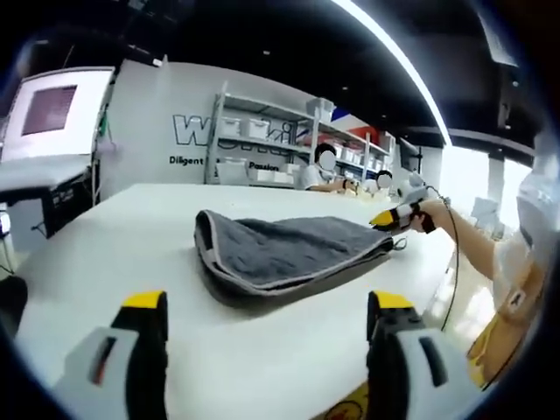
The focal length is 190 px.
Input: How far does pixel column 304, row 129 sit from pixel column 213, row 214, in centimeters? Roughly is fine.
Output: About 344 centimeters.
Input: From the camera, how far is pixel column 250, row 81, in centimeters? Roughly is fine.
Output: About 256 centimeters.
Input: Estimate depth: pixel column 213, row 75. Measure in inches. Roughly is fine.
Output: About 88 inches.
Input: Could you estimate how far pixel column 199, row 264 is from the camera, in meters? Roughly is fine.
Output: About 0.24 meters.
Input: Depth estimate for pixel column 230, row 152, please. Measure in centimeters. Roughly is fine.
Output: About 274 centimeters.
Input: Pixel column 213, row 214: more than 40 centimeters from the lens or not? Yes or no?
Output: No.
